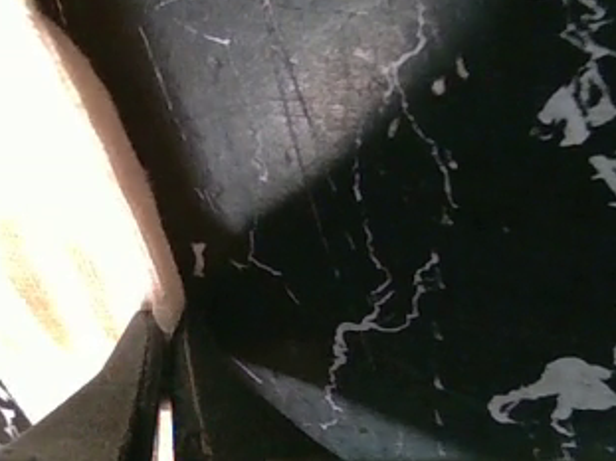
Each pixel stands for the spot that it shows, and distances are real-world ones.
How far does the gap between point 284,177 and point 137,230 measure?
3.1 cm

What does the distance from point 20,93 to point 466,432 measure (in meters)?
0.092

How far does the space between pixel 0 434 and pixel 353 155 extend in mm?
178

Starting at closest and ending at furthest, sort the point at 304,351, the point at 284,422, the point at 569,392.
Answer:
1. the point at 284,422
2. the point at 569,392
3. the point at 304,351

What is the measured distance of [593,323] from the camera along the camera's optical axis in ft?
0.346

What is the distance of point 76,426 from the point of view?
86mm

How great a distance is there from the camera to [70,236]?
14.5 centimetres

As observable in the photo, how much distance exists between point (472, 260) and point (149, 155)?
0.180 feet

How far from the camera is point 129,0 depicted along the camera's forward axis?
112 millimetres

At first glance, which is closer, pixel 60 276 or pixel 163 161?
pixel 163 161

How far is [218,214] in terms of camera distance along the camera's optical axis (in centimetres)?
12.8

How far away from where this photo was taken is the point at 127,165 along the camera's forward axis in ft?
0.422

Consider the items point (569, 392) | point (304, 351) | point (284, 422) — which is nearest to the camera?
point (284, 422)

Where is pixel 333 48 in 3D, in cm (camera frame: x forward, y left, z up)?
(10.1, -0.3, 2.3)

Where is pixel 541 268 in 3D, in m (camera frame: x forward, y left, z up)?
(0.104, -0.029, -0.005)

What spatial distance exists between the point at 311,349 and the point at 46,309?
0.065 meters

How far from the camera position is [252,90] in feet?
0.363

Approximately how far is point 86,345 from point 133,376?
2.55 inches

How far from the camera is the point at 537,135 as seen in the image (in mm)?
95

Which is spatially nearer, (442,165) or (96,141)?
(442,165)

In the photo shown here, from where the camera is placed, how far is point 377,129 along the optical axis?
10.4cm

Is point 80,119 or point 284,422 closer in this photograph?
point 284,422

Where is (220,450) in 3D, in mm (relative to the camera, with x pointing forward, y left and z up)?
(82, 9, -23)
